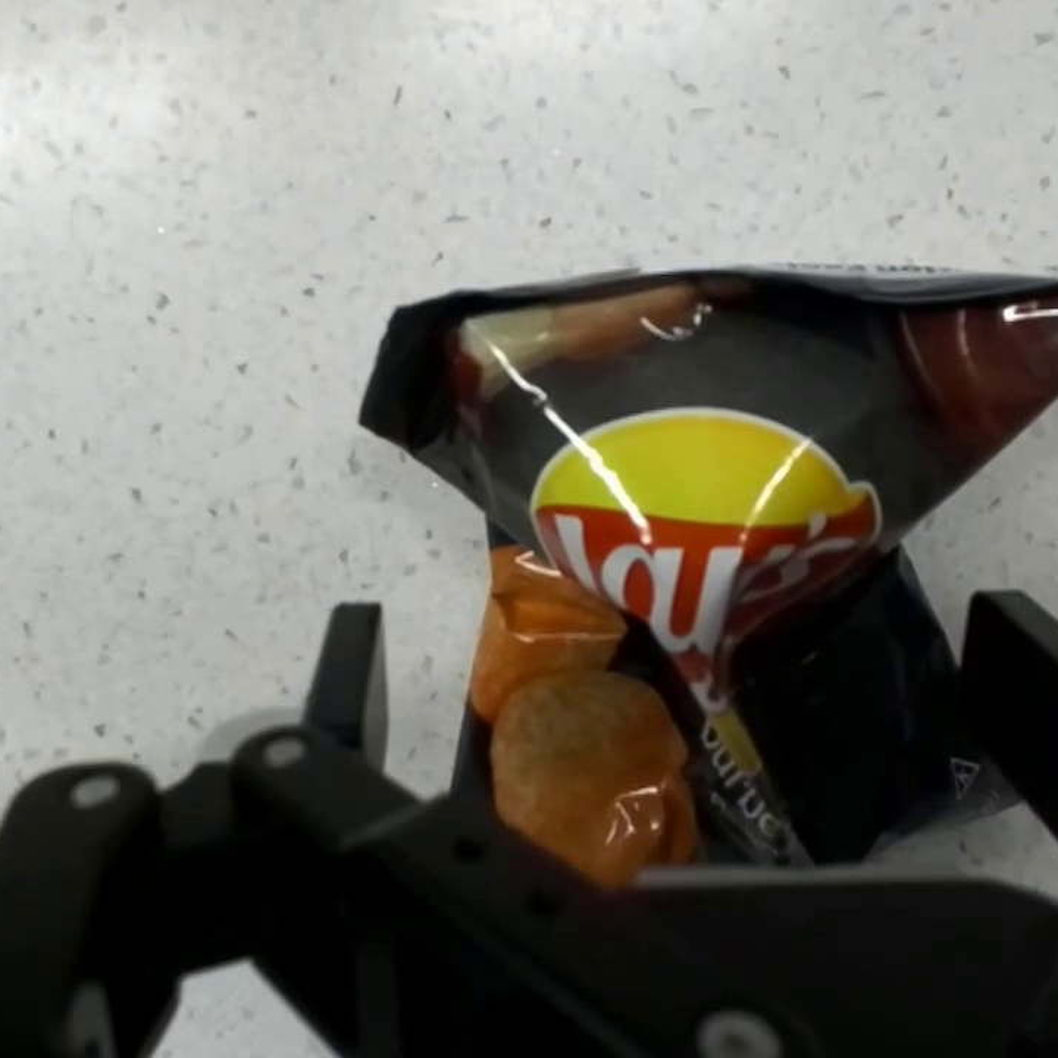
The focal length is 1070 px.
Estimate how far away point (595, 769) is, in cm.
20.1
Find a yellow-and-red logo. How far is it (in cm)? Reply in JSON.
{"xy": [700, 512], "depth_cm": 15.3}
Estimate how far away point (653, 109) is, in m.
0.217
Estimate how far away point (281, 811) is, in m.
0.104
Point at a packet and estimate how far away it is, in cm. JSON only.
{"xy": [706, 428], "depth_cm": 15.5}
